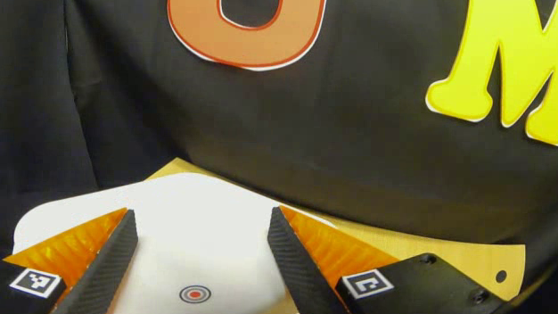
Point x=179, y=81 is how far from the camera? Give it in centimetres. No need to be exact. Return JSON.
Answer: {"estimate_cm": 45}
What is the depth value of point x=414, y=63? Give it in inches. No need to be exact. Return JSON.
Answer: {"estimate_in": 13}
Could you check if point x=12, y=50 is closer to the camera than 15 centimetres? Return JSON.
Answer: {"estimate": false}
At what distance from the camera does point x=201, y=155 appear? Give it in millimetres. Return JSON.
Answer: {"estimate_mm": 593}
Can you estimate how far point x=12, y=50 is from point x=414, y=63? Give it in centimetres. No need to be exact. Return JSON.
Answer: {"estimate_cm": 75}
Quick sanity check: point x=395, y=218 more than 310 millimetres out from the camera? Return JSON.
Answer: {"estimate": true}
